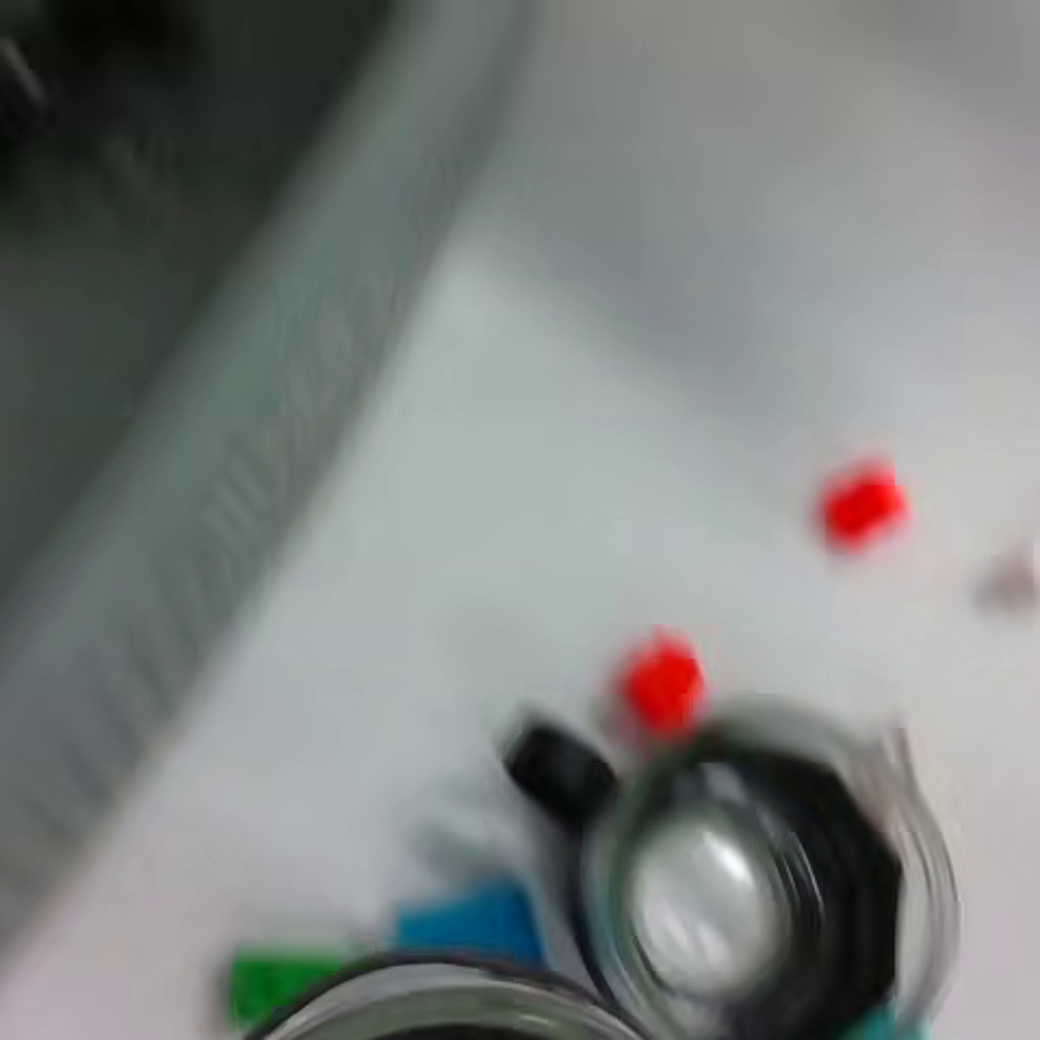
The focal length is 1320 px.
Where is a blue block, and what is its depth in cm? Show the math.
Position in the image: (488, 921)
Edges: (412, 909), (536, 926)
Apparent size = √((536 - 412)² + (926 - 909)²) = 125 px
Actual size ≈ 2.9 cm
Depth = focal length · actual size / apparent size = 1320 · 2.9 / 125 = 30.6 cm
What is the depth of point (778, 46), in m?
0.374
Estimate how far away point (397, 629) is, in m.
0.319
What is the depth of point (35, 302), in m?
0.327
